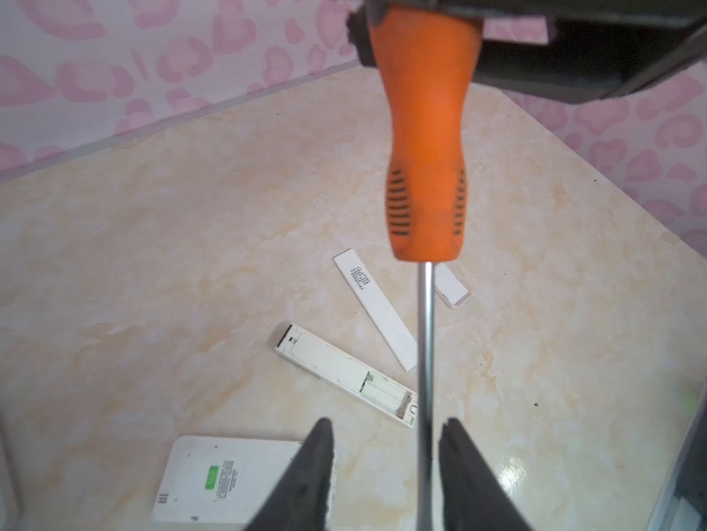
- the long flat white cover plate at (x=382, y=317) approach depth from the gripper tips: 8.6 in
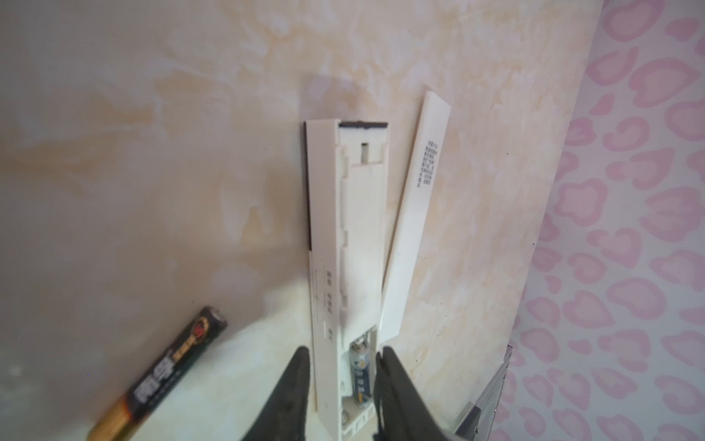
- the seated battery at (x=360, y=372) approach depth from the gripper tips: 0.8 in
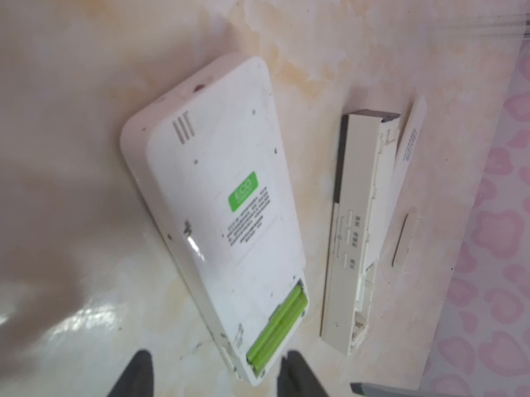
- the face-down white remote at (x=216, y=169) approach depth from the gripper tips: 1.4 in
